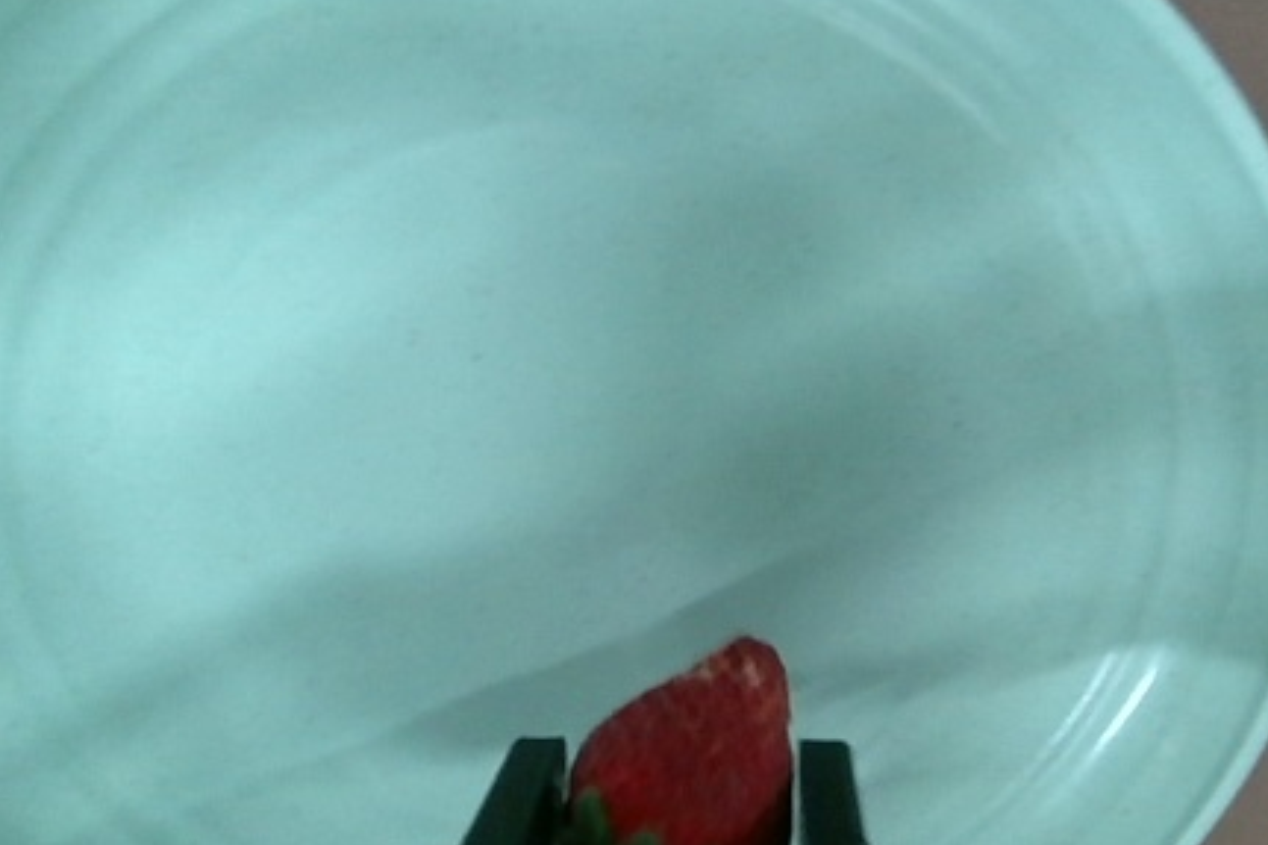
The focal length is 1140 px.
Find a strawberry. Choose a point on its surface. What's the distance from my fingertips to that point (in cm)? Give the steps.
Where the fingertips would meet: pixel (679, 806), depth ≈ 16.4 cm
Strawberry: pixel (684, 790), depth ≈ 14.0 cm
Forward = object depth − fingertip depth = 14.0 − 16.4 = -2.4 cm
Right of the fingertips ≈ 0.2 cm
Down from the fingertips ≈ -1.1 cm
Distance = √(forward² + right² + down²) = √((-2.4)² + 0.2² + (-1.1)²) = 2.6 cm
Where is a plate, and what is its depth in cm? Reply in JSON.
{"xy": [154, 184], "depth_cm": 13.5}
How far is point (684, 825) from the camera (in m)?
0.14
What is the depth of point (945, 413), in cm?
15.9
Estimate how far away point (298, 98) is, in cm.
13.4
